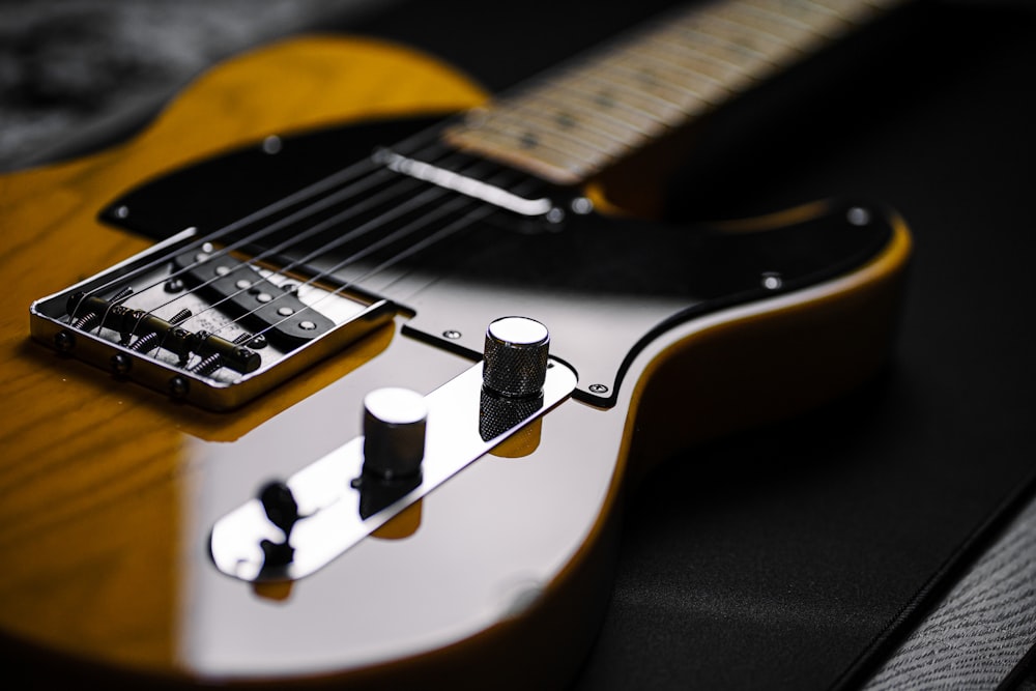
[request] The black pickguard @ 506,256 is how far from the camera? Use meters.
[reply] 0.585 meters
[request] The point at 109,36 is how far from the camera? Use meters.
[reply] 0.845 meters
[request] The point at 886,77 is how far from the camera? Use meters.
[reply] 0.866 meters
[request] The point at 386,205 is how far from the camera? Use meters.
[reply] 0.612 meters
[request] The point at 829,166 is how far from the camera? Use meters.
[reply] 0.781 meters
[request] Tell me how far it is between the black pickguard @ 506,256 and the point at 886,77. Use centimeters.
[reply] 35.5 centimeters
